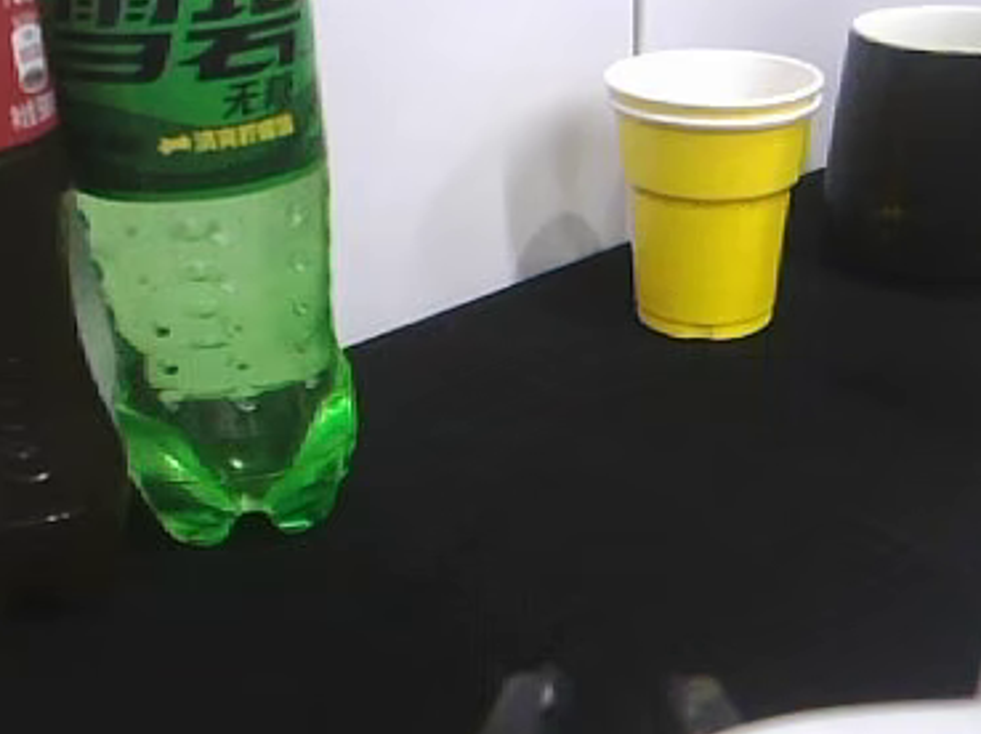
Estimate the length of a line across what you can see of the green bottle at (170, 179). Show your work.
Actual size: about 5.5 cm
Edges: (80, 190), (325, 162)
Size in the image = sqrt((325 - 80)^2 + (190 - 162)^2) = 247 px
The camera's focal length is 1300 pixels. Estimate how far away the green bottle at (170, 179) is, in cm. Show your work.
Distance from the camera = focal length * actual size / size in the image = 1300 * 5.5 / 247 = 28.9 cm
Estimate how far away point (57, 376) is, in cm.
28.9
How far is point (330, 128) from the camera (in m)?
0.410
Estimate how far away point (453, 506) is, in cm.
34.7
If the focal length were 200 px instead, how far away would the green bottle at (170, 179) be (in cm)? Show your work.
Distance from the camera = focal length * actual size / size in the image = 200 * 5.5 / 247 = 4.5 cm
